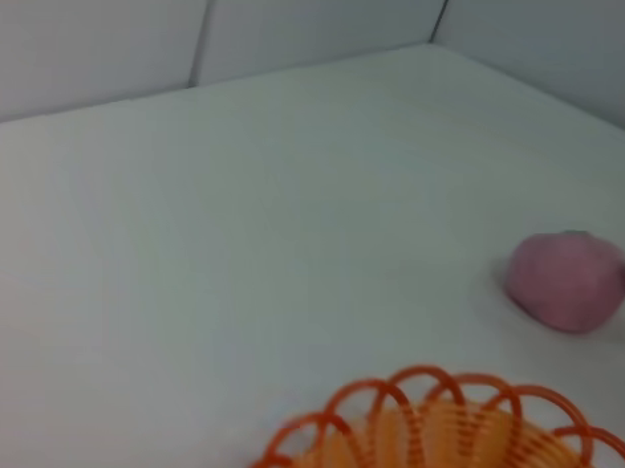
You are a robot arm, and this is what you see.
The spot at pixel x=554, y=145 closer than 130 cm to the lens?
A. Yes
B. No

A. Yes

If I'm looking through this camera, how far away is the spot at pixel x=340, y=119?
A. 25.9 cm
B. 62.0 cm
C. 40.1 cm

B. 62.0 cm

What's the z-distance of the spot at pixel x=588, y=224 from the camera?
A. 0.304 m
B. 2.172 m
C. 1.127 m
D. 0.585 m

D. 0.585 m

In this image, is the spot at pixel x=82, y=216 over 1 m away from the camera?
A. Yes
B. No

B. No

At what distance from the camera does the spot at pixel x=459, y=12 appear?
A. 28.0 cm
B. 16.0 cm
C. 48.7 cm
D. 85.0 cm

D. 85.0 cm

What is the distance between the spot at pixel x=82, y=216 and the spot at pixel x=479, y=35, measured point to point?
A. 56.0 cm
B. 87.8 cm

A. 56.0 cm

